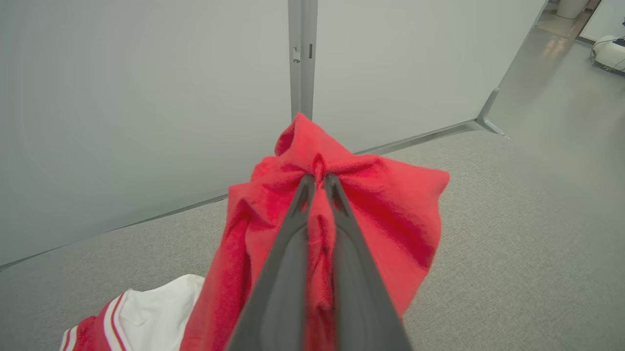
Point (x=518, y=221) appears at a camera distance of 37.9 cm.
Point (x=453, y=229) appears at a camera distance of 36.7 cm.
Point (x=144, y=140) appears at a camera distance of 47.5 cm.
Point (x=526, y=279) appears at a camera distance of 31.5 cm.
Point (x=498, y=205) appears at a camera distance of 40.0 cm.
